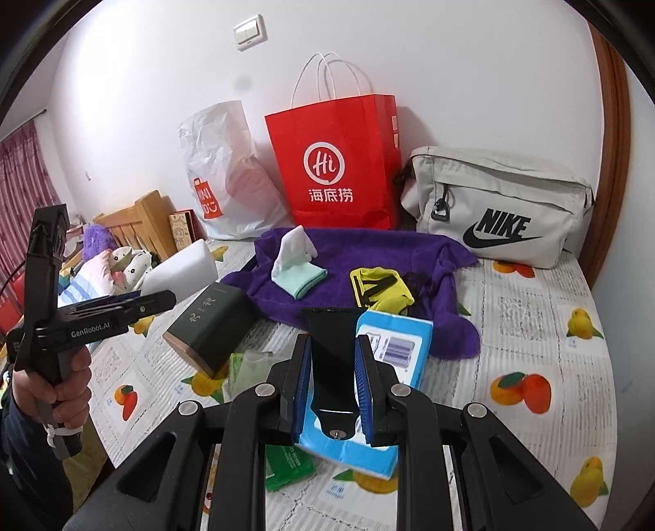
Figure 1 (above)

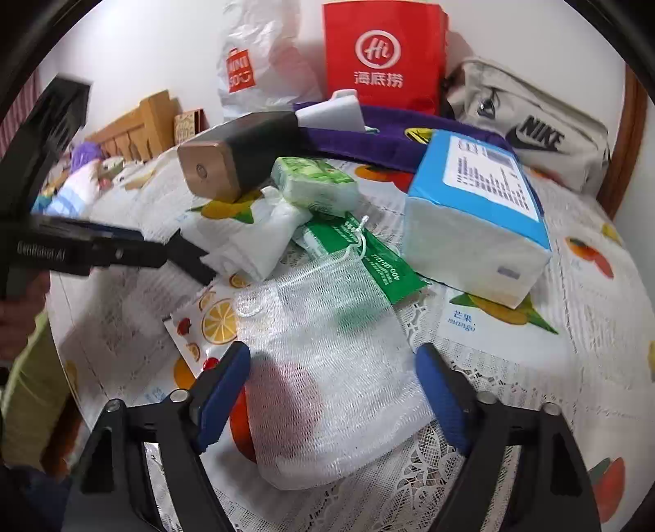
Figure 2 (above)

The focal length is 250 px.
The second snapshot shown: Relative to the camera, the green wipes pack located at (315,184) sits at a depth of 16.4 cm.
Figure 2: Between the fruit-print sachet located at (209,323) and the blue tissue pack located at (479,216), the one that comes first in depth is the blue tissue pack.
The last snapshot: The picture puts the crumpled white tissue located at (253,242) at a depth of 15.4 cm.
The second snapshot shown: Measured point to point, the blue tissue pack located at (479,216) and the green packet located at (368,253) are 7.1 cm apart.
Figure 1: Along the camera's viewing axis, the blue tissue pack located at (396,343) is 23.0 cm out.
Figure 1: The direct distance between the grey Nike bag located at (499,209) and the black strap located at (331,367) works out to 37.5 cm.
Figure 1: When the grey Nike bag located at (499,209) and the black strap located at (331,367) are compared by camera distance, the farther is the grey Nike bag.
